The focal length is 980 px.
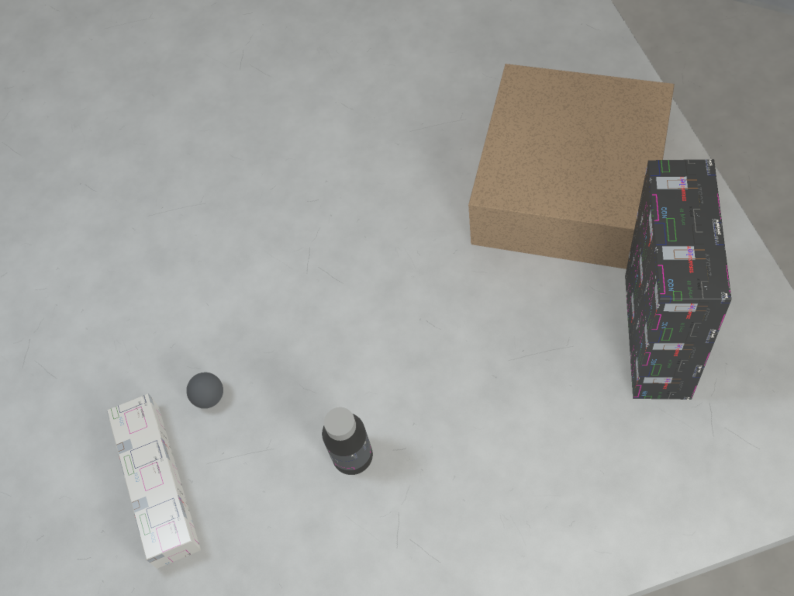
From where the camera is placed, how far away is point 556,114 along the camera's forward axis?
113.3cm

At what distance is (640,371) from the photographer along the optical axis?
0.982m

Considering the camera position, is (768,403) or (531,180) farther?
(531,180)

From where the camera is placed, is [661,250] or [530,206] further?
[530,206]

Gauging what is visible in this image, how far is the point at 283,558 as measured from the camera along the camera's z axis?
99.4 cm

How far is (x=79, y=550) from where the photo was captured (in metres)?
1.020

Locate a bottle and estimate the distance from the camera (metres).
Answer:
(346,441), 0.966 metres

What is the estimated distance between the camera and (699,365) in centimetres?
96.2

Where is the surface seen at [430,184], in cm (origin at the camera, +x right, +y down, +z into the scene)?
(4.1, -13.9, 120.5)

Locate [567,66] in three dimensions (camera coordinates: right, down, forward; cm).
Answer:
(22.1, -30.1, 127.5)

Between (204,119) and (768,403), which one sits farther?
(204,119)

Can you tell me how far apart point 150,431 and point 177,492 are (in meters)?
0.076

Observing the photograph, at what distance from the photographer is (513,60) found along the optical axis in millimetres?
1289

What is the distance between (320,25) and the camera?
135.6cm

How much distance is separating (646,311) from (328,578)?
16.10 inches

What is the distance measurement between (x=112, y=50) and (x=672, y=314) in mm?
890

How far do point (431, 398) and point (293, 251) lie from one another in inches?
10.08

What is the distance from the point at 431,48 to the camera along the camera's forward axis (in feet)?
4.312
